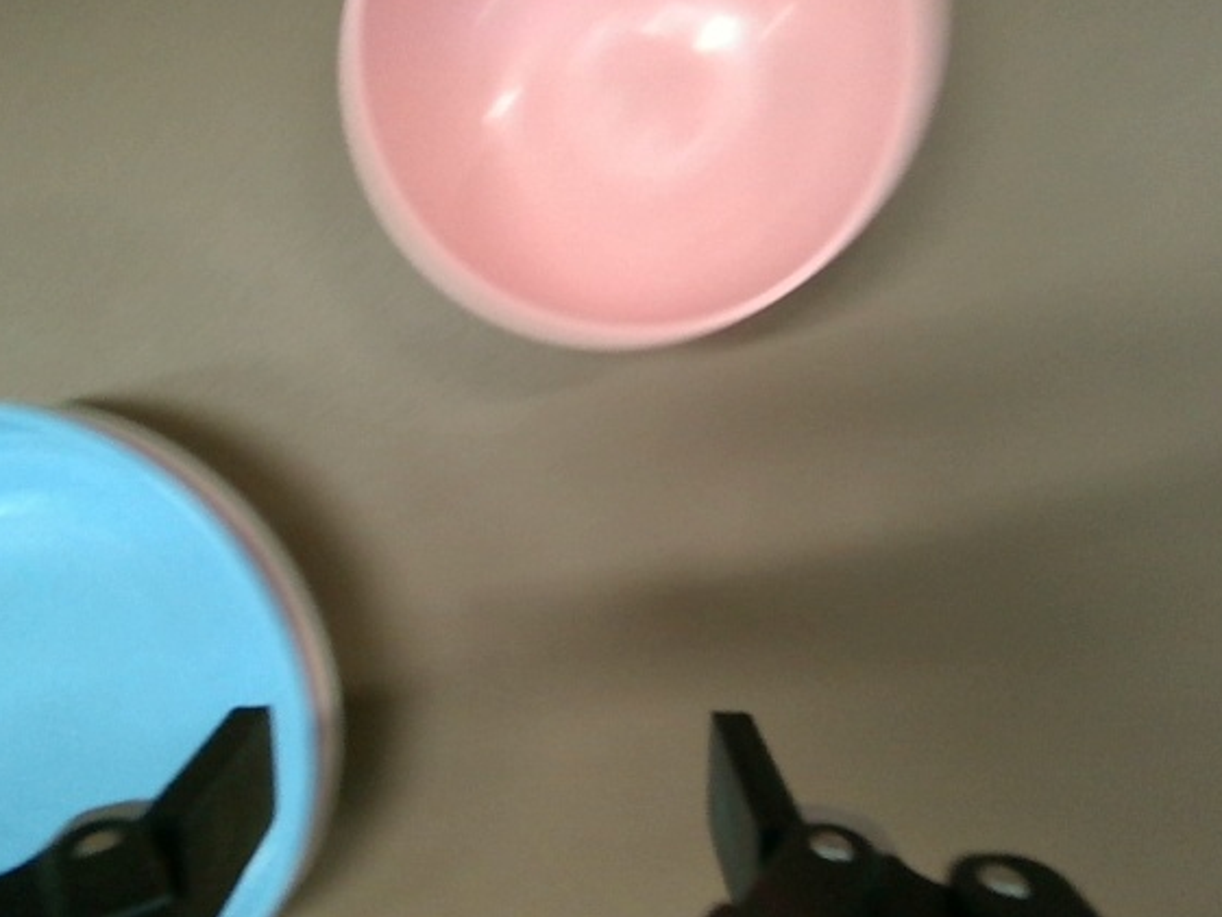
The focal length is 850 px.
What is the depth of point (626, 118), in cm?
24.1
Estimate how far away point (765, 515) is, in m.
0.254
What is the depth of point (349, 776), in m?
0.283
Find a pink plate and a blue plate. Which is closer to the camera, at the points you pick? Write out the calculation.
Pink plate: pixel (628, 116), depth ~ 24.1 cm
Blue plate: pixel (66, 617), depth ~ 27.5 cm
Comparison: 24.1 < 27.5
Closer: pink plate
